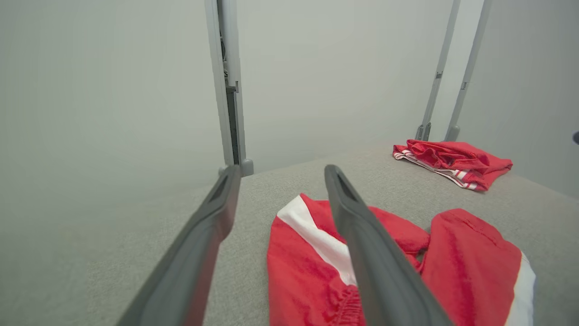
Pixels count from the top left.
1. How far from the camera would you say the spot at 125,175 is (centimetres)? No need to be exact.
About 60 cm.
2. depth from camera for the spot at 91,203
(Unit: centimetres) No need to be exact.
59 cm from the camera.
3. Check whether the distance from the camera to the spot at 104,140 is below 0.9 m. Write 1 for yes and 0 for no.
1
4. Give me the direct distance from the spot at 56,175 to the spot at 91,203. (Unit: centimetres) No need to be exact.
About 11 cm apart.
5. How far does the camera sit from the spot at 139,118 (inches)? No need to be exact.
Looks like 22 in.
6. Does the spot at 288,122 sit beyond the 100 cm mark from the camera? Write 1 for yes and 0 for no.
0
